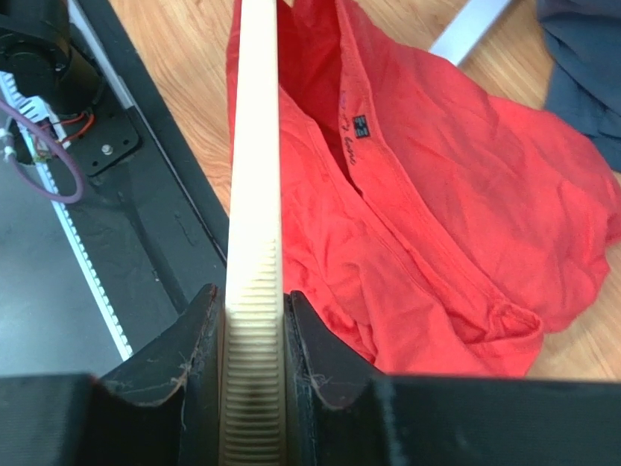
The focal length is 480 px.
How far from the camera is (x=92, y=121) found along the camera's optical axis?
49.6 centimetres

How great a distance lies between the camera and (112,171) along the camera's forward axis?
485 millimetres

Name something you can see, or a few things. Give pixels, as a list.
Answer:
- ribbed hanger (254, 200)

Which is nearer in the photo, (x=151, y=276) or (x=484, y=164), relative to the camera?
(x=484, y=164)

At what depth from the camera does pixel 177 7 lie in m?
0.53

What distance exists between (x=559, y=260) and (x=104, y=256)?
389mm

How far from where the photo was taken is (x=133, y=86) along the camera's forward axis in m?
0.52

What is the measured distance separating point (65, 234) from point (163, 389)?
1.527ft

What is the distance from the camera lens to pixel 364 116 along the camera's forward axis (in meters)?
0.37

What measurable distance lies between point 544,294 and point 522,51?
242mm

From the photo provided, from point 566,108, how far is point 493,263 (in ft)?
0.57

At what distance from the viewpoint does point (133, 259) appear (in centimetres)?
45.4

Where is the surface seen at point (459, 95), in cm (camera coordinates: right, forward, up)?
(12.4, 42.3, 11.6)

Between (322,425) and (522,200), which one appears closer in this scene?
(322,425)

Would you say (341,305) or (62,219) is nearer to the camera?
(341,305)

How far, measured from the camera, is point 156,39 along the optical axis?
527 millimetres

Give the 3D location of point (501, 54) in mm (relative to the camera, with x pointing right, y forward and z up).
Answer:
(172, 459, 162)

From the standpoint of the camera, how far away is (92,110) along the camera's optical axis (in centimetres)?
49.7
